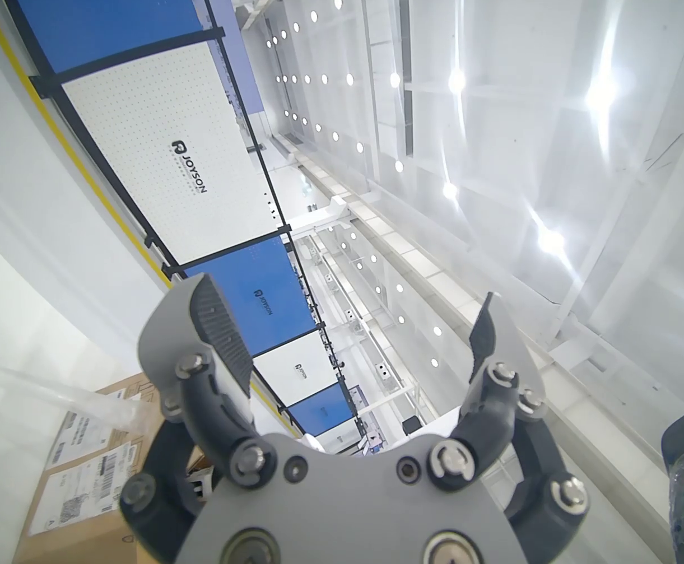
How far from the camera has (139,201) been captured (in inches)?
82.57

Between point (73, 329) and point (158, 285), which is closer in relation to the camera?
point (73, 329)

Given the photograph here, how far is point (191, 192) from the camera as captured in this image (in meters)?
2.19

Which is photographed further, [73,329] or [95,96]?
[95,96]

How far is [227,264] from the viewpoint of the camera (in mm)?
2678

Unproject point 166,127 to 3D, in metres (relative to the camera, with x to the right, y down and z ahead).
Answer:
(-1.264, -1.107, 1.894)

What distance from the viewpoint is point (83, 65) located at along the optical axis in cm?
153.4

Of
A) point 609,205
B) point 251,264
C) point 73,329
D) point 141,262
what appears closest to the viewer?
point 73,329

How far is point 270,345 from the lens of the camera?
3.55 meters

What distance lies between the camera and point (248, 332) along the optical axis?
10.797ft

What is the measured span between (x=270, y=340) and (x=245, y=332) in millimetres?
357

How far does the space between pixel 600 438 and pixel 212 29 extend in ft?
30.25

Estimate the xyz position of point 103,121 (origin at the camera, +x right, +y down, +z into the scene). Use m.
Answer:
(-1.613, -1.080, 1.742)

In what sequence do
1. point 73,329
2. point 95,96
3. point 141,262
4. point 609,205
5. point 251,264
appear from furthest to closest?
point 609,205, point 251,264, point 141,262, point 95,96, point 73,329

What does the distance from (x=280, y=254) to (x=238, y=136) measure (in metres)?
1.14

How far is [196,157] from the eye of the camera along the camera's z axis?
2.07 meters

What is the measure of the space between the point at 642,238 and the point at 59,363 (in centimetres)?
723.6

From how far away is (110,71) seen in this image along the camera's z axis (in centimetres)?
160.6

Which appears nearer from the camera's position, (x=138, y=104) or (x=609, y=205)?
(x=138, y=104)

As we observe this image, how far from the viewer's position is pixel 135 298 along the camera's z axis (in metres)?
1.85

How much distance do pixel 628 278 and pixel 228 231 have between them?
7.16 meters

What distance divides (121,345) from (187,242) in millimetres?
1139

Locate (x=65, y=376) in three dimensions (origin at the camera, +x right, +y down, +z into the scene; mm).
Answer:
(-459, 157, 430)
